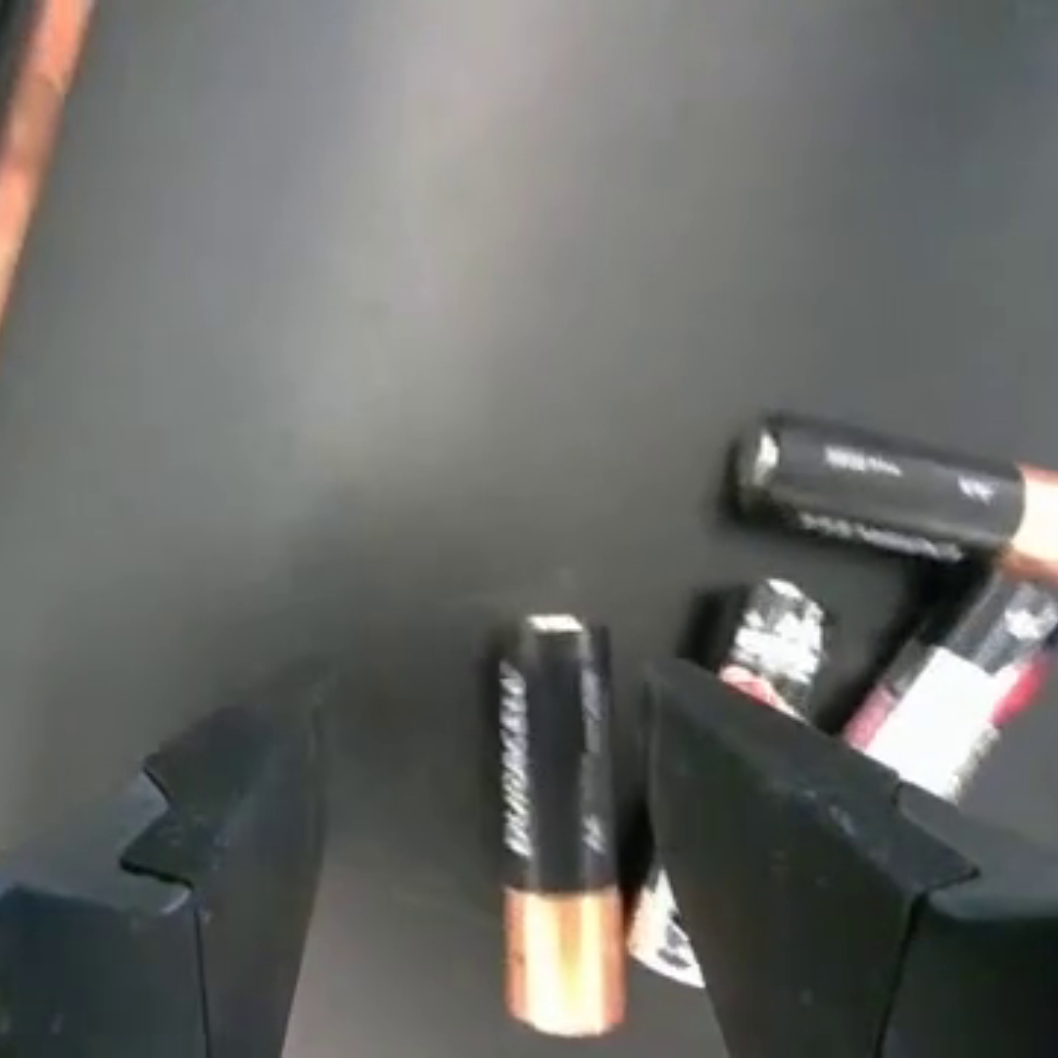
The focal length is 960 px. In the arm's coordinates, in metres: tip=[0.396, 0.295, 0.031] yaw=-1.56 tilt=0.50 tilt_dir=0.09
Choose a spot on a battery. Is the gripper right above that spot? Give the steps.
Battery: at (553, 671)
Where the gripper would land: (486, 702)
Gap right in the picture: about 0.008 m
Gap up in the picture: about 0.004 m
Picture right, in the arm's axes = (cos(yaw), sin(yaw)) = (cos(-1.56), sin(-1.56)) = (0.011, -1.000)
Picture up, in the arm's axes = (-sin(yaw), cos(yaw)) = (1.000, 0.011)
Move = gap right * picture right + gap up * picture up = 0.008 * (0.011, -1.000) + 0.004 * (1.000, 0.011) = (0.004, -0.008) m
Goal = tip + move = (0.396, 0.295) + (0.004, -0.008) = (0.400, 0.287) m
Distance to move = sqrt(0.004^2 + (-0.008)^2) = 0.009 m
Lined up (within 0.02 m)? 0.009 < 0.02, so yes
